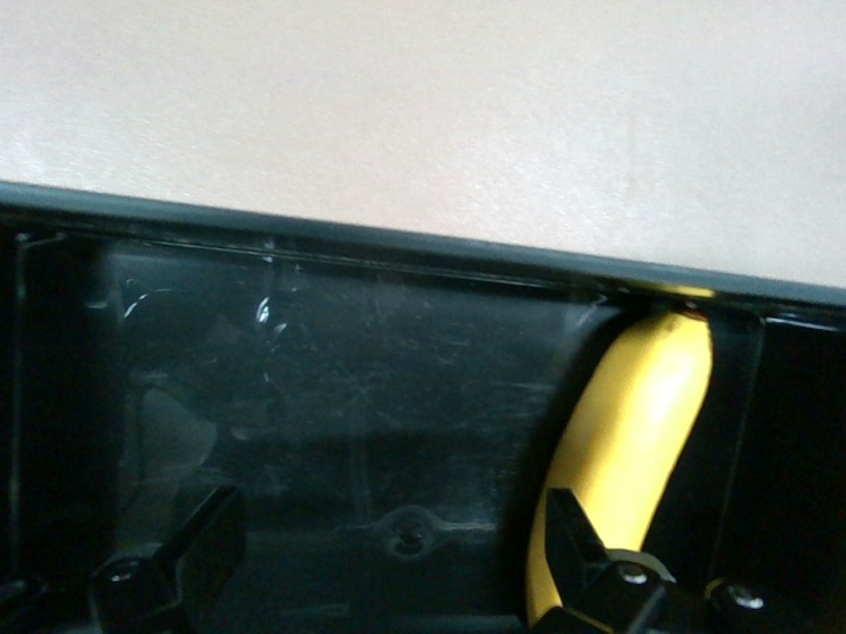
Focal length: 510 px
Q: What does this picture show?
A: A yellow banana lies in a shiny black tray on a pale surface, with black gripper fingers at the bottom of the view.
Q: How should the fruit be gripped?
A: Gently around its middle, without squeezing hard.
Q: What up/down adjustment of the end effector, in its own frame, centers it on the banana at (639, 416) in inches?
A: up 1.0 in
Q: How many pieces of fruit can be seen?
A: There is one piece of fruit.
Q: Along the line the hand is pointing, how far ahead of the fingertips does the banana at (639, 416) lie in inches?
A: 1.0 in
